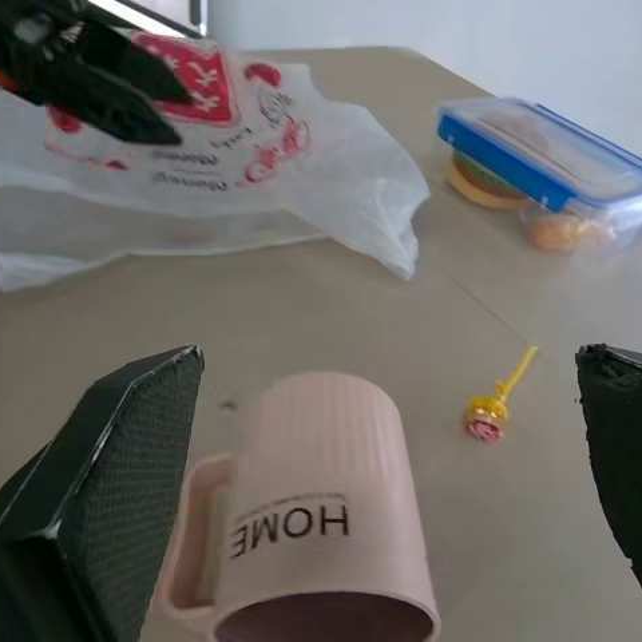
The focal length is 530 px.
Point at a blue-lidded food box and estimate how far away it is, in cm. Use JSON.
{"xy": [583, 193], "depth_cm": 40.6}
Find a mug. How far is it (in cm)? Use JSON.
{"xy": [323, 554], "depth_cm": 16.7}
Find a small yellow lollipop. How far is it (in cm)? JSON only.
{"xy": [486, 415], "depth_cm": 29.1}
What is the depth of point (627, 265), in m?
0.466
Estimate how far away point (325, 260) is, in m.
0.404
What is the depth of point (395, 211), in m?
0.378
